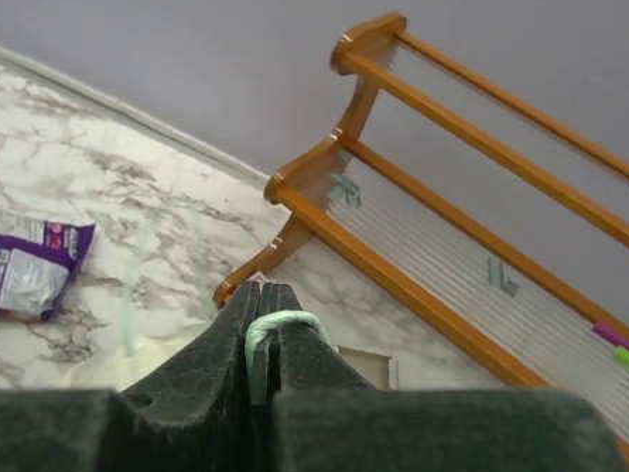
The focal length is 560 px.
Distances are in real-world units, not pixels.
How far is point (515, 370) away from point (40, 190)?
54.9 cm

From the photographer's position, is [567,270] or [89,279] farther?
[567,270]

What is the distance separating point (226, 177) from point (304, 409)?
0.733 metres

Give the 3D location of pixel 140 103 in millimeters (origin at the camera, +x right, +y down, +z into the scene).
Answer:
(-254, -193, 795)

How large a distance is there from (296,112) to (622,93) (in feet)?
1.199

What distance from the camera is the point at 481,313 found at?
1.642 ft

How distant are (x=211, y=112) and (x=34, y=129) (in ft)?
0.766

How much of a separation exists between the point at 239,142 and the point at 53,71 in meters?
0.307

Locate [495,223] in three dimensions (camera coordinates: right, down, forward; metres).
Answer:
(0.204, -0.014, 0.639)

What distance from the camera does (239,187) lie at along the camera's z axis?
74.6 cm

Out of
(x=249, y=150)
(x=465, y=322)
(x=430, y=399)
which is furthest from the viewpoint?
(x=249, y=150)

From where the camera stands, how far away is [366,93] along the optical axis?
0.552 meters

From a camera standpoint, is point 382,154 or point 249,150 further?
point 249,150

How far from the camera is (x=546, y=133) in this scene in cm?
48.4

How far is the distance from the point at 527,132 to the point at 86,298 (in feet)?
1.497

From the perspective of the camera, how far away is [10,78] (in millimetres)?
764

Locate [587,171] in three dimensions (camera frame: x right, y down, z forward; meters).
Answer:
(0.228, -0.054, 0.473)

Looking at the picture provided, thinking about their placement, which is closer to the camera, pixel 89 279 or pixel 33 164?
pixel 89 279

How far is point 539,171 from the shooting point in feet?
1.373

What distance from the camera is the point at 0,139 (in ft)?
2.235

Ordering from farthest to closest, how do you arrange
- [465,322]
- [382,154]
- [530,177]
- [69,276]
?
[382,154]
[69,276]
[465,322]
[530,177]

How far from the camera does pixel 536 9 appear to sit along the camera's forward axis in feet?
1.788

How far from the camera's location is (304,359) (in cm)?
9.1
